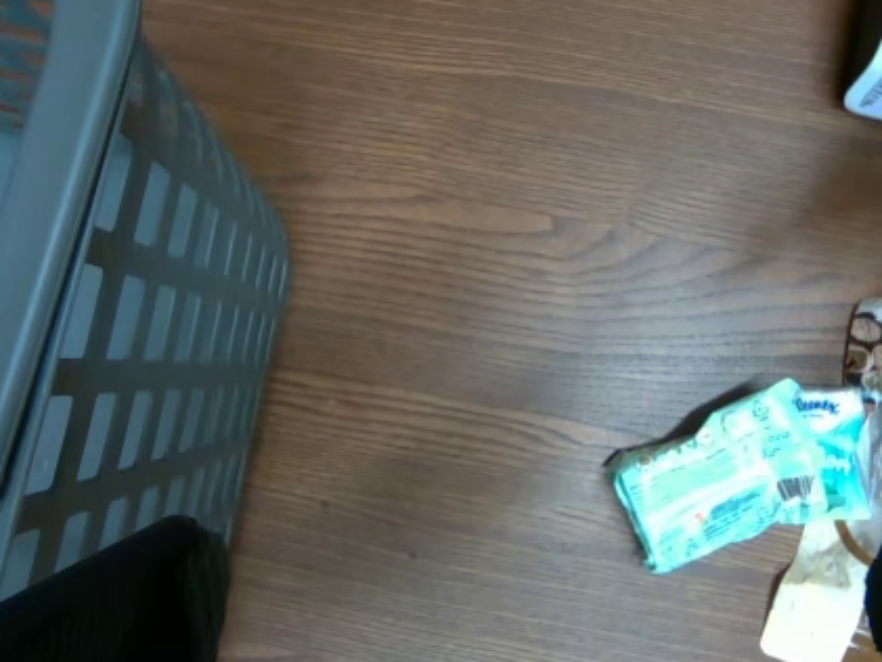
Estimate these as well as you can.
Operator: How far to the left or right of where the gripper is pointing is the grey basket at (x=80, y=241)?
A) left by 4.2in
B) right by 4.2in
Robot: A)
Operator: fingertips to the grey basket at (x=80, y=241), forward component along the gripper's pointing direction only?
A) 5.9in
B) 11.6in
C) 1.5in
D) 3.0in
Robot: D)
